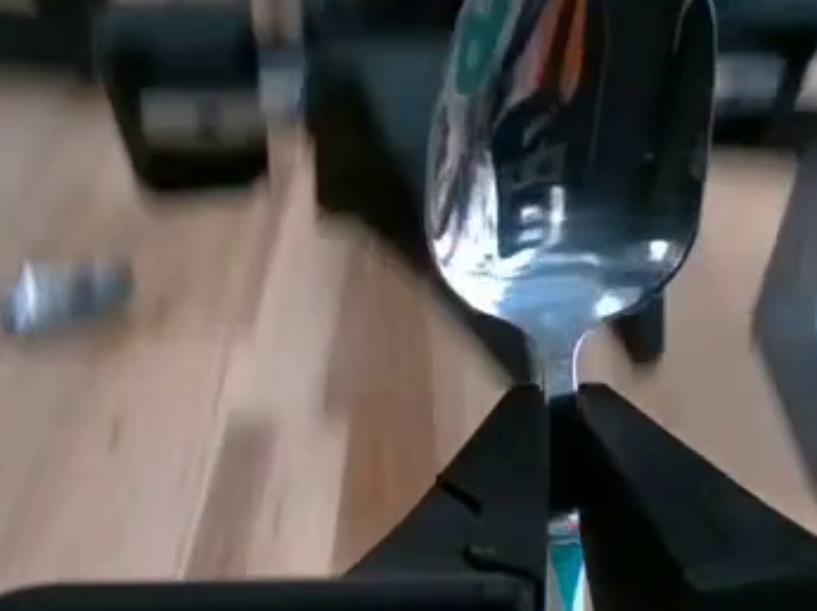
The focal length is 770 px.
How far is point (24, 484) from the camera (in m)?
0.248
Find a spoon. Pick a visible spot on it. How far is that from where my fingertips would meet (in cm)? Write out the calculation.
Where the fingertips would meet: pixel (563, 419), depth ≈ 10.9 cm
Spoon: pixel (571, 121), depth ≈ 9.7 cm
Ahead = object depth - fingertip depth = 9.7 - 10.9 = -1.2 cm
Right of the fingertips ≈ 0.0 cm
Down from the fingertips ≈ -4.0 cm
Straight-line distance = √(ahead² + right² + down²) = √((-1.2)² + 0.0² + (-4.0)²) = 4.2 cm
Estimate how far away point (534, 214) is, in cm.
9.9
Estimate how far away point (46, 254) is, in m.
0.327
